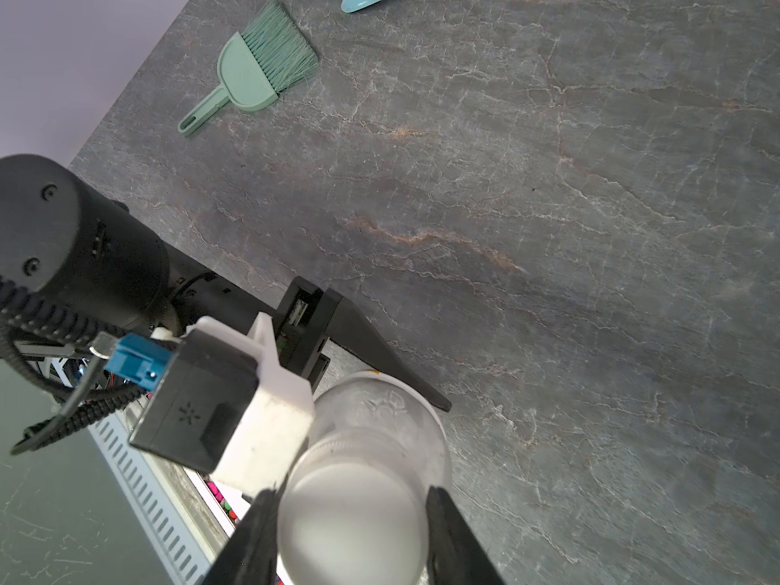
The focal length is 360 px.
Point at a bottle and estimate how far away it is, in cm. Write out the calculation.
Pixel: (353, 536)
Edges: (291, 472), (425, 515)
Apparent size = √((425 - 291)² + (515 - 472)²) = 141 px
Real size ≈ 3.5 cm
Distance = focal length · real size / apparent size = 360 · 3.5 / 141 = 8.9 cm
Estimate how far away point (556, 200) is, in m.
0.318
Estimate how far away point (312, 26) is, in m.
0.443
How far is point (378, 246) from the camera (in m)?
0.360
